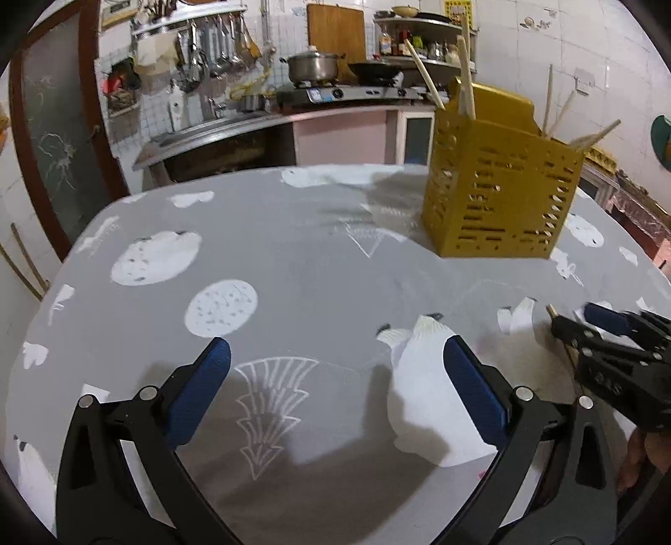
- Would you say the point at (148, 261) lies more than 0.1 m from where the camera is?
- yes
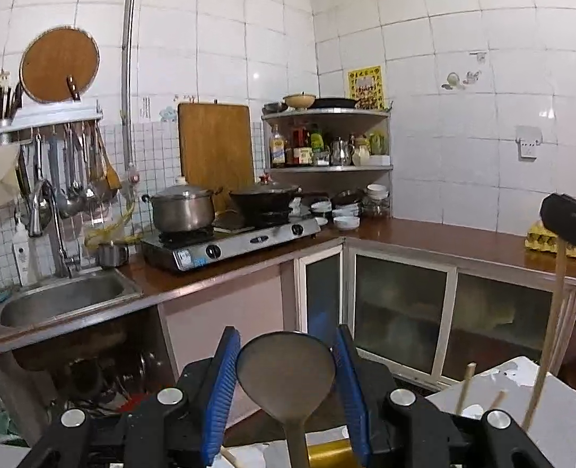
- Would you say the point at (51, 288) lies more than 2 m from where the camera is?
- no
